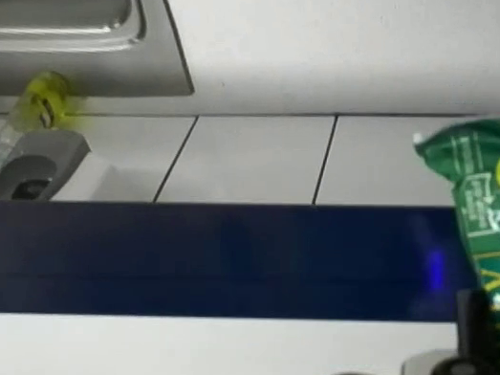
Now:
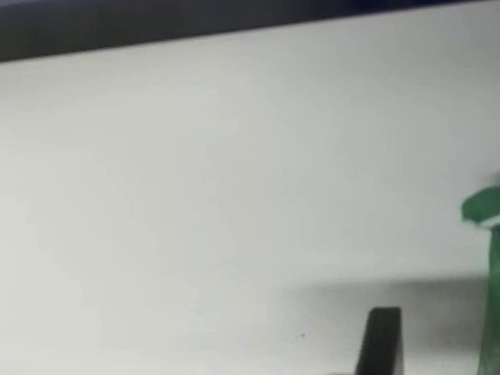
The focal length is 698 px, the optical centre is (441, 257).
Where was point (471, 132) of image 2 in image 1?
out of view
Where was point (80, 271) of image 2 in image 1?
out of view
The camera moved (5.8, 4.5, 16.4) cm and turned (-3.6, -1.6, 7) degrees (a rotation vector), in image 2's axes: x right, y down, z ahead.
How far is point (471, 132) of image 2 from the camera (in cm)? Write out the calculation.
In image 1: out of view, so can't triangulate
Estimated depth ≈ 13.7 cm
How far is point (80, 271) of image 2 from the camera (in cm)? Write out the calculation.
In image 1: out of view, so can't triangulate
Estimated depth ≈ 16.5 cm
